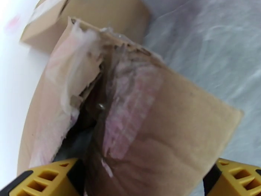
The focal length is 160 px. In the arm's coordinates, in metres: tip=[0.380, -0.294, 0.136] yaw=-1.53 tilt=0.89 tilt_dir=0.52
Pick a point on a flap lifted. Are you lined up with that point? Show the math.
Flap lifted: at (160, 122)
Spot straight below the gripper: (148, 167)
Offset right in the image ~ 0.020 m
Offset up in the image ~ 0.026 m
Image right, in the arm's axes = (cos(yaw), sin(yaw)) = (cos(-1.53), sin(-1.53)) = (0.041, -0.999)
Image up, in the arm's axes = (-sin(yaw), cos(yaw)) = (0.999, 0.041)
Move = offset right * image right + offset up * image up = 0.020 * (0.041, -0.999) + 0.026 * (0.999, 0.041) = (0.027, -0.019) m
Target = tip + move = (0.380, -0.294) + (0.027, -0.019) = (0.407, -0.313) m
Distance to move = sqrt(0.027**2 + (-0.019)**2) = 0.033 m
Lined up (within 0.02 m)? 0.033 >= 0.02, so no
